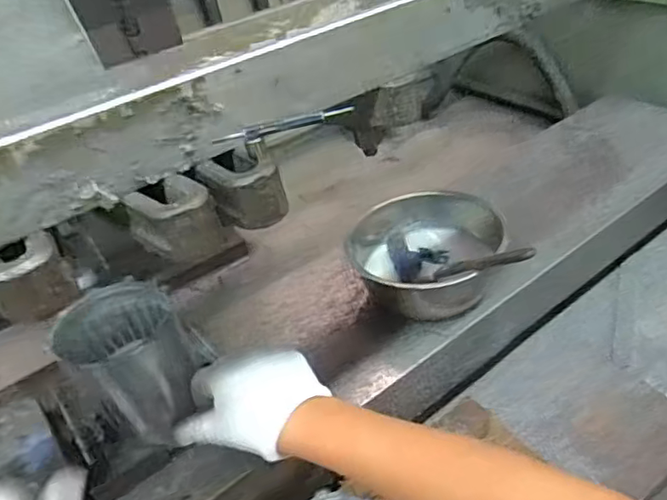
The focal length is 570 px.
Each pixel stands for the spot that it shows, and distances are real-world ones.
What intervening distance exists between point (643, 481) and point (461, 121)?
0.968 m

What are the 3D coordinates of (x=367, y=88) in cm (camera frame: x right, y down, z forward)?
(2.1, -9.2, 33.2)

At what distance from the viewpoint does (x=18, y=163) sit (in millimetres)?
254

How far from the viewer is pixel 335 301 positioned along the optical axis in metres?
0.721

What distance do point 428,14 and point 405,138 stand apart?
37.99 inches

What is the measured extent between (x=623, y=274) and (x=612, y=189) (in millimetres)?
136

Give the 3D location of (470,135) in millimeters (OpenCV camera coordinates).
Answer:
(311, -256, 1260)

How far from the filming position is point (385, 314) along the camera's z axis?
0.657 m

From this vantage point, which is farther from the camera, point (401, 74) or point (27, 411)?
point (27, 411)

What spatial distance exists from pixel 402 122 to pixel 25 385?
0.516 m

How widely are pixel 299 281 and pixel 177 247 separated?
499 millimetres

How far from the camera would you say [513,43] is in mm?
1197

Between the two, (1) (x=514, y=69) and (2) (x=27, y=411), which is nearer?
(2) (x=27, y=411)

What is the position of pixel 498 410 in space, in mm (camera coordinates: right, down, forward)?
(186, 180, 607)

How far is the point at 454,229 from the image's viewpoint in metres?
0.713

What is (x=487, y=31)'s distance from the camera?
36.6 centimetres

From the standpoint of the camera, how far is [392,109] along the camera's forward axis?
0.342 m

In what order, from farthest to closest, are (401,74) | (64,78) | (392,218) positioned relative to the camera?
(392,218), (401,74), (64,78)

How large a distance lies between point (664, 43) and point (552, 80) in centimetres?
22.0

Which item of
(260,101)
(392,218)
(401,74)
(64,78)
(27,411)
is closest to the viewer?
(64,78)

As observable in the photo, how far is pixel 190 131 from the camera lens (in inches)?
11.29

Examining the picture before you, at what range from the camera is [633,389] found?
23.34 inches

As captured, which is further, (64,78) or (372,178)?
(372,178)
